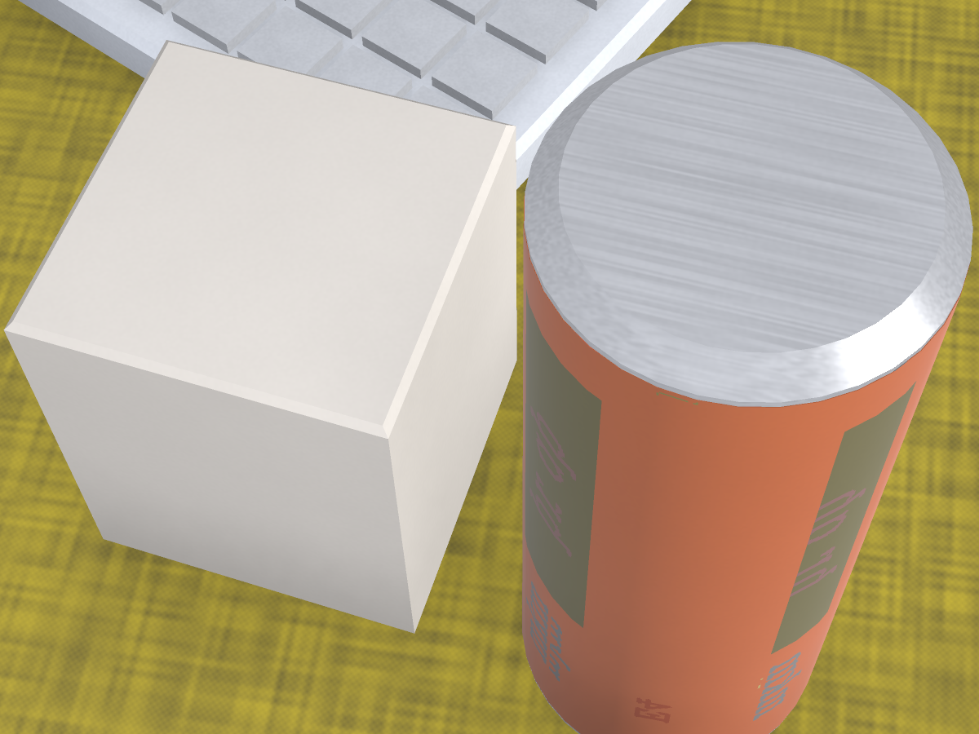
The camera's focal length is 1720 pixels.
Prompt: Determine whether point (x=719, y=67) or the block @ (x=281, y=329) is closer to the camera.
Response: point (x=719, y=67)

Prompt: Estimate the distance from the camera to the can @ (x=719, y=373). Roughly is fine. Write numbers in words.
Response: nineteen centimetres

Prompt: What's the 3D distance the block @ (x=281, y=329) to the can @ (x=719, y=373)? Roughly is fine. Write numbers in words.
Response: nine centimetres

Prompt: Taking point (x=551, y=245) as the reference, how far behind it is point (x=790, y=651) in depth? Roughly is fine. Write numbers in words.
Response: six centimetres

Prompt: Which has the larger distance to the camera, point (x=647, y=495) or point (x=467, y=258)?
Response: point (x=467, y=258)

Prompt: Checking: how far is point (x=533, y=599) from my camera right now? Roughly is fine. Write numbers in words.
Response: twenty-eight centimetres

